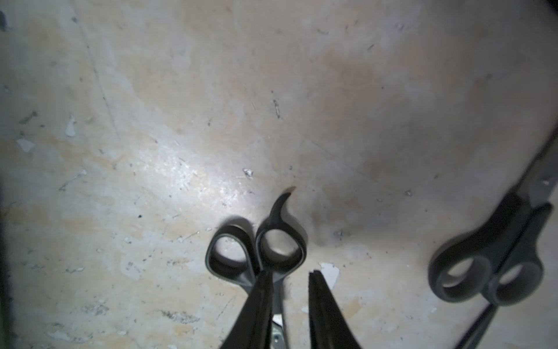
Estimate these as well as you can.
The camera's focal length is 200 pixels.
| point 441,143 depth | 91 mm |
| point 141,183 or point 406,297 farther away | point 406,297 |
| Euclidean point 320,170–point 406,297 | 101 mm |
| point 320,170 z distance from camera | 95 mm |
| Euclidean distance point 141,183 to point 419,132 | 134 mm |
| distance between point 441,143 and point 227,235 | 112 mm |
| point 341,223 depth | 105 mm |
